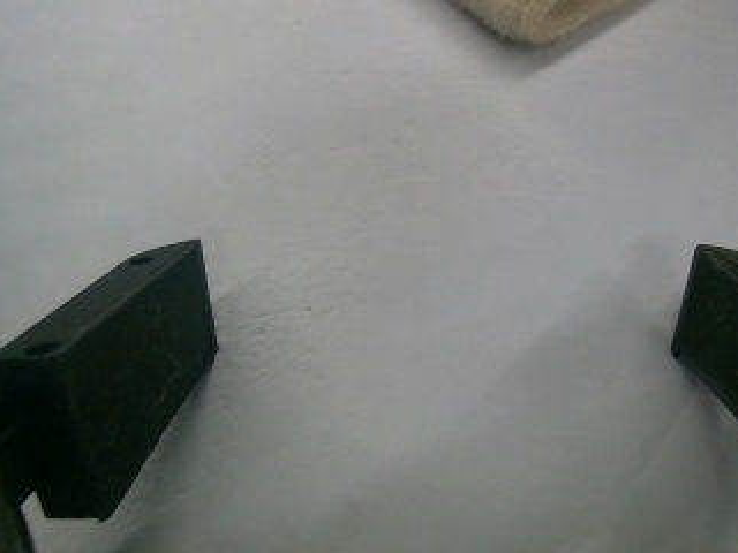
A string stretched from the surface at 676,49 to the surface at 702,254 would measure 8.3 centimetres.
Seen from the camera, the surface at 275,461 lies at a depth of 9.1 centimetres.
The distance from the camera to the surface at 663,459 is 8.7 centimetres.
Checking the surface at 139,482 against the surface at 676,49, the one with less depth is the surface at 139,482.
